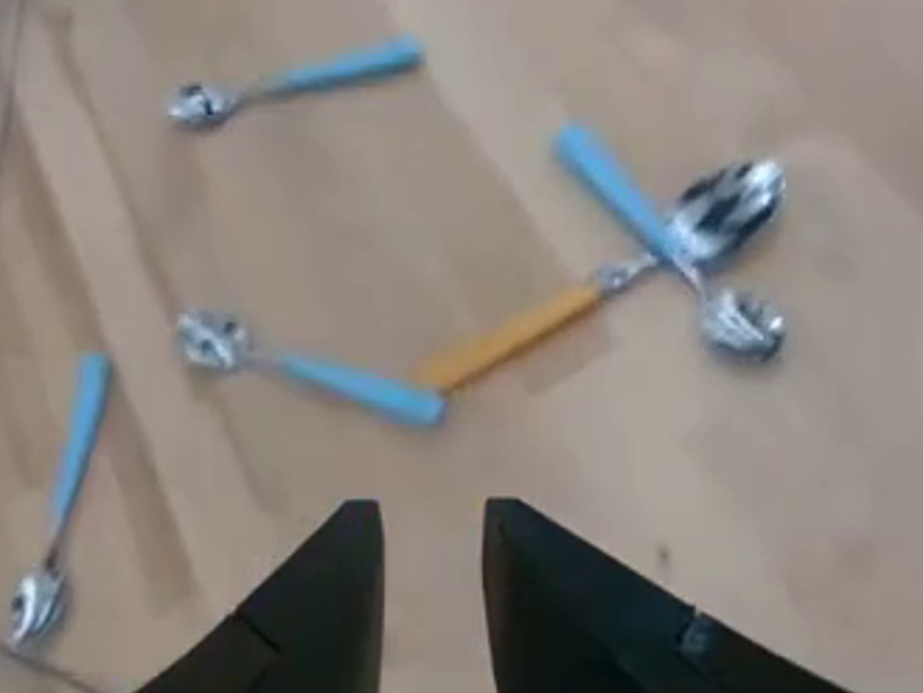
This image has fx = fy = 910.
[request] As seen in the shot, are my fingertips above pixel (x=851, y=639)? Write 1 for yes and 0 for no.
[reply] 1
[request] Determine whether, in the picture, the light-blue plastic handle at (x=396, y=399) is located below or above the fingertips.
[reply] above
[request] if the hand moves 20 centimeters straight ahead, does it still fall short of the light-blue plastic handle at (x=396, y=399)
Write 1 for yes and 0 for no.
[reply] 1
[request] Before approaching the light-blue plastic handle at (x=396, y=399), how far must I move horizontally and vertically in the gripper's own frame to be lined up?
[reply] 1.7 centimeters right, 11.0 centimeters down
